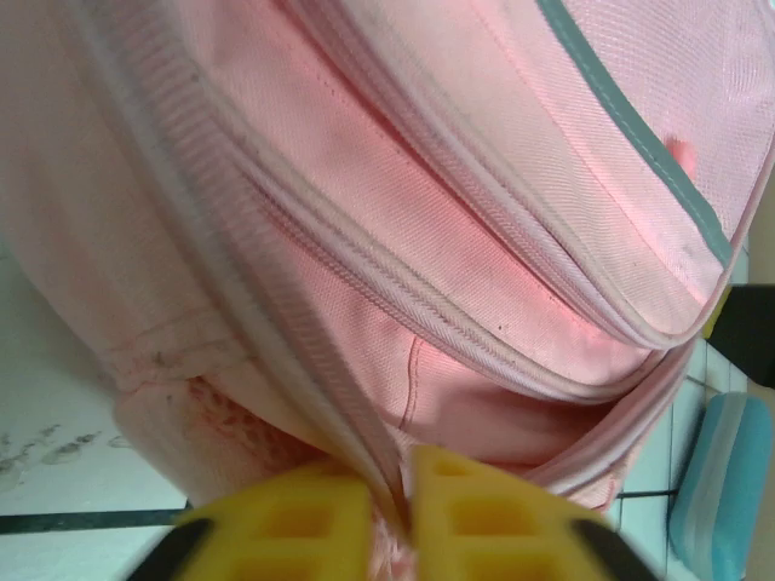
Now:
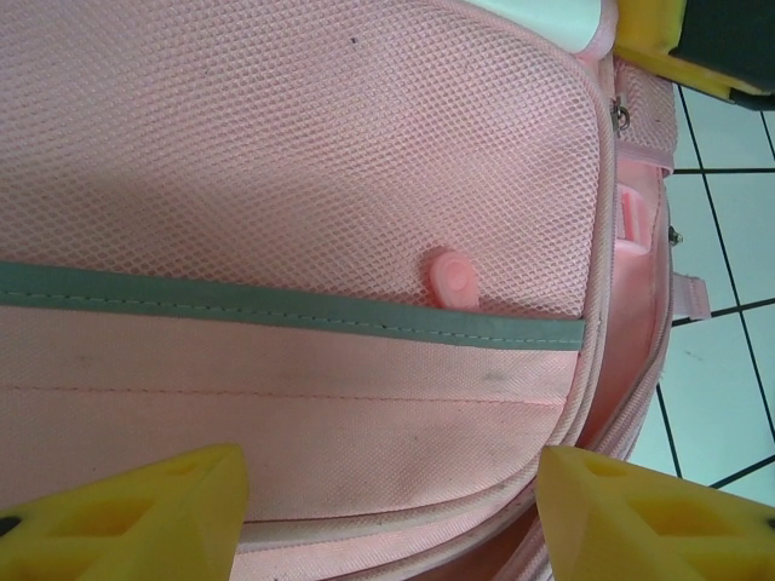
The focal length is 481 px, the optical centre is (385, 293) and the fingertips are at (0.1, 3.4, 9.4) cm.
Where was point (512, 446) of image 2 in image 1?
[679, 312]
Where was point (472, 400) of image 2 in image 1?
[663, 262]
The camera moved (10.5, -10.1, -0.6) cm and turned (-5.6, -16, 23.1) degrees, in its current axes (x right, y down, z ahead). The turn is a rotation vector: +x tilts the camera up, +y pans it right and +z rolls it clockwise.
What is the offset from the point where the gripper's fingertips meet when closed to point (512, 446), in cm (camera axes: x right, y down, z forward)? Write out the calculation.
Match in image 1: (679, 312)
Lens distortion: small
Without the rotation = (679, 312) rotated by (5.6, 16, -23.1) degrees = (878, 84)
Shift in x = 878 − 512 = 366 px
Pixels from centre = 878 − 385 = 493 px
Depth = (focal length × move right − pixels from centre × move ahead) / shift = (481 × 10.5 − 493 × (-0.6)) / 366 = (5050.5 − (-295.8)) / 366 = 5346.3 / 366 = 14.6 cm
Right of the camera = (x − centre x) × depth / focal length = (512 − 385) × 14.6 / 481 = 3.9 cm
Down from the camera = (y − centre y) × depth / focal length = (446 − 293) × 14.6 / 481 = 4.6 cm
Offset = (right, down, depth) − fingertips = (3.9, 4.6, 14.6) − (0.1, 3.4, 9.4) = (3.8, 1.2, 5.2) cm
Between the fingers? no
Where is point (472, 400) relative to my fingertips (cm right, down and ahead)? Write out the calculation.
Match in image 1: (663, 262)
Lens distortion: small
Without the rotation = (663, 262) rotated by (5.6, 16, -23.1) degrees = (832, 35)
Shift in y = 35 − 400 = -365 px
Pixels from centre = 35 − 293 = -258 px
Depth = (focal length × move down − pixels from centre × move ahead) / shift = (481 × (-10.1) − (-258) × (-0.6)) / (-365) = (-4858.1 − 154.8) / (-365) = -5012.9 / (-365) = 13.7 cm
Right of the camera = (x − centre x) × depth / focal length = (472 − 385) × 13.7 / 481 = 2.5 cm
Down from the camera = (y − centre y) × depth / focal length = (400 − 293) × 13.7 / 481 = 3.0 cm
Offset = (right, down, depth) − fingertips = (2.5, 3.0, 13.7) − (0.1, 3.4, 9.4) = (2.4, -0.4, 4.3) cm
Between the fingers? no
